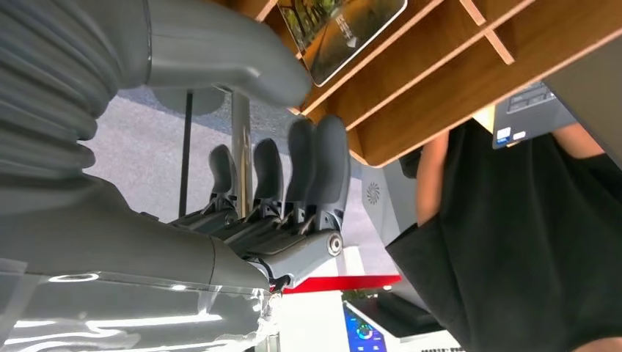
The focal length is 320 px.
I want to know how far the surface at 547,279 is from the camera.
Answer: Maybe 56.8 centimetres.
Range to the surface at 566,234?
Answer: Roughly 57.9 centimetres from the viewpoint.
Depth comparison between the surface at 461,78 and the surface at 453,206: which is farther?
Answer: That's the surface at 453,206.
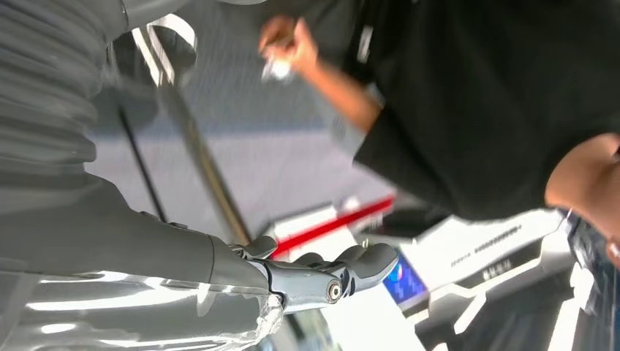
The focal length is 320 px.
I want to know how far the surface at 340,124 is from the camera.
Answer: Maybe 120.8 centimetres.
